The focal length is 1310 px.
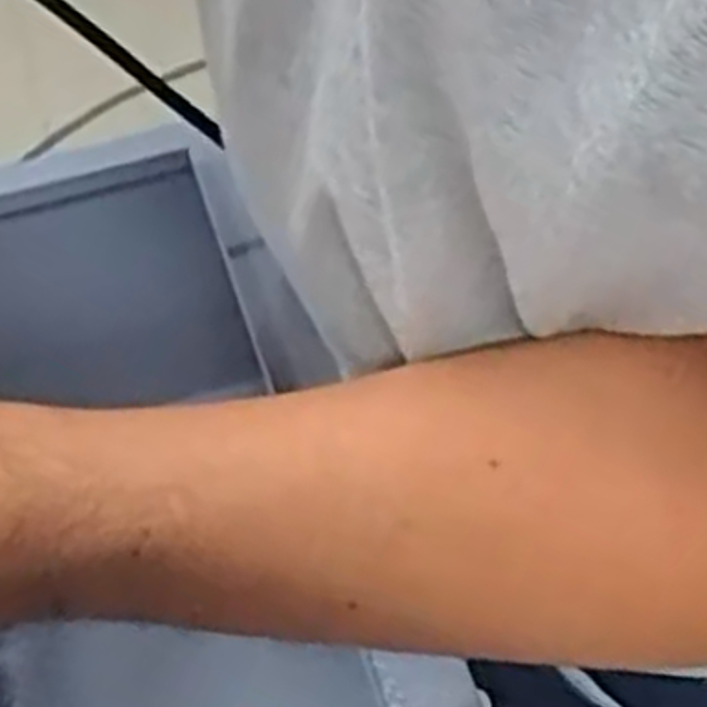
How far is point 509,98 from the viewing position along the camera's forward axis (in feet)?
0.755

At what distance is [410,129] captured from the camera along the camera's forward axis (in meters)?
0.266

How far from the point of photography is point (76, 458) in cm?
29.0

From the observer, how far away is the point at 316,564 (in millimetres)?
296

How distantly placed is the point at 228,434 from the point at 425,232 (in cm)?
6.3

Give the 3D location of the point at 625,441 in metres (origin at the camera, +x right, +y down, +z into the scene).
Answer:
(0.062, 0.020, 0.297)

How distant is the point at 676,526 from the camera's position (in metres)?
0.292

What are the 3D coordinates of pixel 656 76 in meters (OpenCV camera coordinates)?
(0.046, -0.042, 0.199)

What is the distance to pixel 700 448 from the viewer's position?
295 millimetres

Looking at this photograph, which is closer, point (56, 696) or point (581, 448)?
point (581, 448)

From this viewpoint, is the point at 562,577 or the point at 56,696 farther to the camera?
the point at 56,696

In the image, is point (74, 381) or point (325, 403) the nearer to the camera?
point (325, 403)

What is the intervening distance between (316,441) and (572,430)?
0.192ft

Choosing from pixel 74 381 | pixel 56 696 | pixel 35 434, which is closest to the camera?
pixel 35 434

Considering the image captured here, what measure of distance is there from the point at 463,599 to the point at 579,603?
0.086 ft

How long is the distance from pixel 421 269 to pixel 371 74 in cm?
5.8

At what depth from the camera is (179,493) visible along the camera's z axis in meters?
0.289

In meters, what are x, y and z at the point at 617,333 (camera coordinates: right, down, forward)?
(0.064, -0.005, 0.316)

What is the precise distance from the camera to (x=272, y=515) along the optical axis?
0.293m

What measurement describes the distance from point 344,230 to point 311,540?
0.076m

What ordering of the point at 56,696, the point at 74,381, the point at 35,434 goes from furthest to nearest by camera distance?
the point at 74,381, the point at 56,696, the point at 35,434

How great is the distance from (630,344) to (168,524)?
0.117 m

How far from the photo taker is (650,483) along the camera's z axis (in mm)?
293
